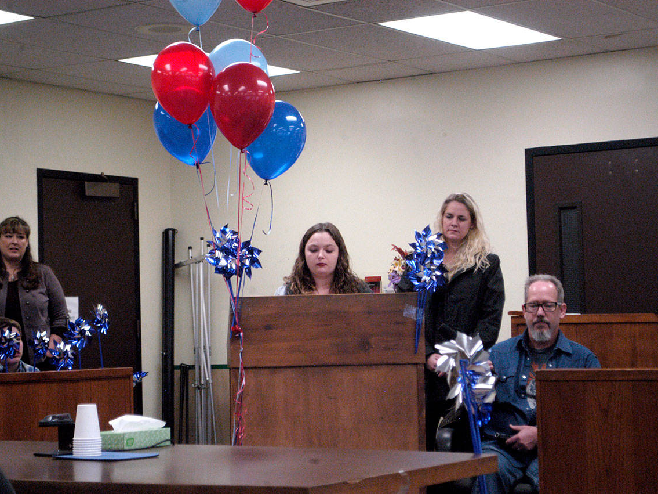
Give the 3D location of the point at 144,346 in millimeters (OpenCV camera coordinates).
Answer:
(-1531, 825, 7875)

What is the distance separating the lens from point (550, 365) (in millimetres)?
3810

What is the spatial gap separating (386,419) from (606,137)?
387 centimetres

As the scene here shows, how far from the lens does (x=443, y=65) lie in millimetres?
6814

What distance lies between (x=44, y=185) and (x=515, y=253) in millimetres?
3512

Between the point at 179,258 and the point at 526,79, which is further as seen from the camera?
the point at 179,258

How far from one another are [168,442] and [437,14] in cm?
377

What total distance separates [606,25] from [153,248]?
13.4 feet

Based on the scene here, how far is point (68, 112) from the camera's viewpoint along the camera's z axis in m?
7.31

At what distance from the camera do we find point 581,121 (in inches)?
257

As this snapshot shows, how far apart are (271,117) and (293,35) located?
2.11 meters

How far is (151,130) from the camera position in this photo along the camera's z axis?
314 inches

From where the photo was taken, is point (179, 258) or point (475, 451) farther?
point (179, 258)

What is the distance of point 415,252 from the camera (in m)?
3.34

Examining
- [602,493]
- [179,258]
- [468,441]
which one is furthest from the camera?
[179,258]

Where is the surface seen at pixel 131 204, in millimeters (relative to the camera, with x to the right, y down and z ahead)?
(-1617, -346, 7782)

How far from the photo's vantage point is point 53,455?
89.9 inches

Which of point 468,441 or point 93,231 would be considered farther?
point 93,231

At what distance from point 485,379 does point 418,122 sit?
421 cm

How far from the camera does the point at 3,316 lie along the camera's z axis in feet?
18.2

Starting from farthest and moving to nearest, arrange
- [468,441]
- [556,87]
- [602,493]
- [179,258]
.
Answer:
[179,258] > [556,87] > [468,441] > [602,493]

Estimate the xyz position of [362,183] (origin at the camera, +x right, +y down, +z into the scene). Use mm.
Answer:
(256, -495, 7374)

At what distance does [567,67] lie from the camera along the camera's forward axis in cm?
659
